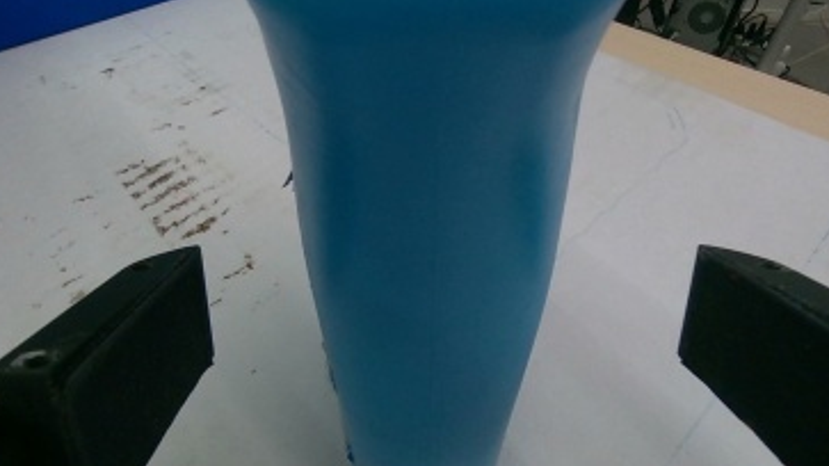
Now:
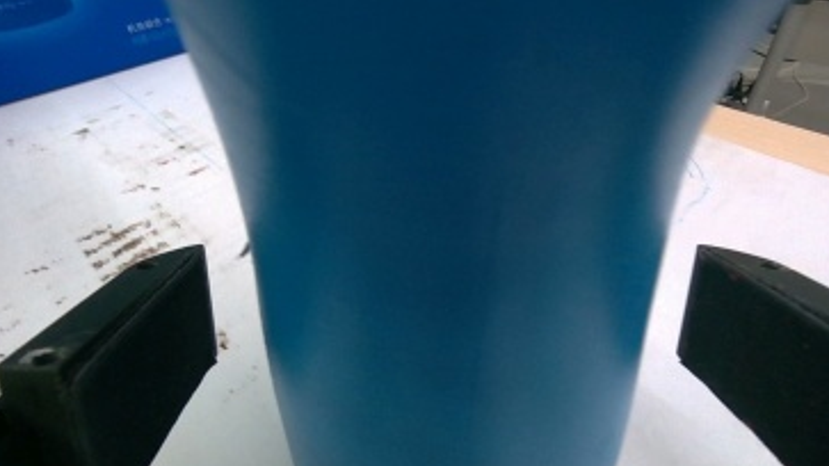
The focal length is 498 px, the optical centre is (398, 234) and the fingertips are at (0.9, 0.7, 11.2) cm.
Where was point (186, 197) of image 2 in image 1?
[209, 136]
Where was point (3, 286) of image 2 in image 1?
[56, 212]
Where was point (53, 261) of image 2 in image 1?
[96, 191]
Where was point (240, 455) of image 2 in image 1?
[270, 350]
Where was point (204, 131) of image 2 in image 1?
[223, 73]
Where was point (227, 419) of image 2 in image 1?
[255, 324]
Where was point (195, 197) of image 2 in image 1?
[218, 136]
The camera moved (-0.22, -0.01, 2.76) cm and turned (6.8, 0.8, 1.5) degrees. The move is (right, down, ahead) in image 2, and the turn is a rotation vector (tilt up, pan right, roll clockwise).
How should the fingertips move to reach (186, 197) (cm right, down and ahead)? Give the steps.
In image 1: (209, 136)
Lens distortion: small, but the point shifts too little to triangulate reliably
Estimated depth ~ 24.7 cm
Right of the camera = (x - centre x) * depth / focal length = (186 - 398) * 24.7 / 498 = -10.5 cm
Down from the camera = (y - centre y) * depth / focal length = (197 - 234) * 24.7 / 498 = -1.8 cm
From the fingertips = (right, down, depth) - fingertips = (-10.5, -1.8, 24.7) - (0.9, 0.7, 11.2) = (-11.4, -2.5, 13.5) cm
Between the fingers? no
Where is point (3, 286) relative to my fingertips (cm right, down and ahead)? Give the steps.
In image 1: (56, 212)
Lens distortion: small
Without the rotation = (56, 212) rotated by (-6.8, -0.8, -1.5) degrees = (45, 280)
Disparity in x = 45 - 3 = 42 px
Pixels from centre = 45 - 398 = -353 px
Depth = (focal length * move right - pixels from centre * move ahead) / disparity = (498 * (-0.22) - (-353) * 2.76) / 42 = (-109.56 - (-974.28)) / 42 = 864.72 / 42 = 20.6 cm
Right of the camera ~ -16.5 cm
Down from the camera ~ 2.2 cm
From the fingertips = (right, down, depth) - fingertips = (-16.5, 2.2, 20.6) - (0.9, 0.7, 11.2) = (-17.4, 1.5, 9.4) cm
Between the fingers? no
